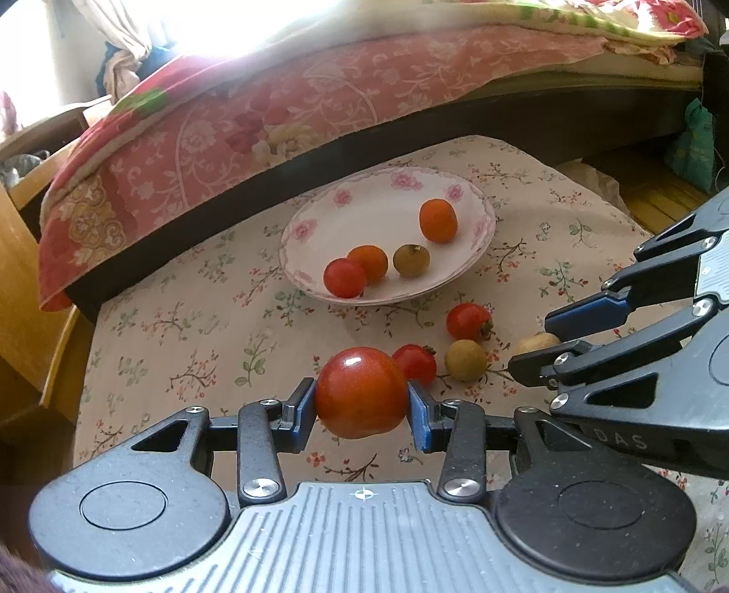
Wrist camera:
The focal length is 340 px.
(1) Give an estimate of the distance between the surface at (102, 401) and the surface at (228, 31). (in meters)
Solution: Around 0.448 meters.
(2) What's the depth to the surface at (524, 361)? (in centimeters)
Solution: Somewhere near 14.8 centimeters.
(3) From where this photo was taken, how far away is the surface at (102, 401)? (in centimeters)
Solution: 25.1 centimeters from the camera.
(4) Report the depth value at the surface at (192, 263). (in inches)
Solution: Around 14.4 inches.
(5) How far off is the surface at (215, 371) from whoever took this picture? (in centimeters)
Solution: Maybe 24.8 centimeters.
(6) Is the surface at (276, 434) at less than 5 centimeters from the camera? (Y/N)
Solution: N
